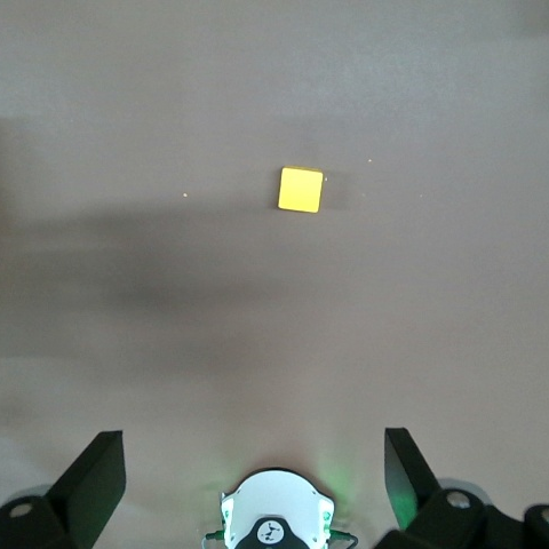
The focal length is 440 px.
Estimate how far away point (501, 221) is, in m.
0.58
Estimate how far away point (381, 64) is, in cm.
53.3
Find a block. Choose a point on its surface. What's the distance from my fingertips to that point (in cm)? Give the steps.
Where the fingertips would meet: at (255, 437), depth ≈ 16.4 cm
Block: at (300, 191), depth ≈ 54.2 cm
Forward = object depth − fingertip depth = 54.2 − 16.4 = 37.8 cm
Right of the fingertips ≈ 3.0 cm
Down from the fingertips ≈ -16.3 cm
Total distance = √(forward² + right² + down²) = √(37.8² + 3.0² + (-16.3)²) = 41.3 cm
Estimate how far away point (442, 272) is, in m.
0.61
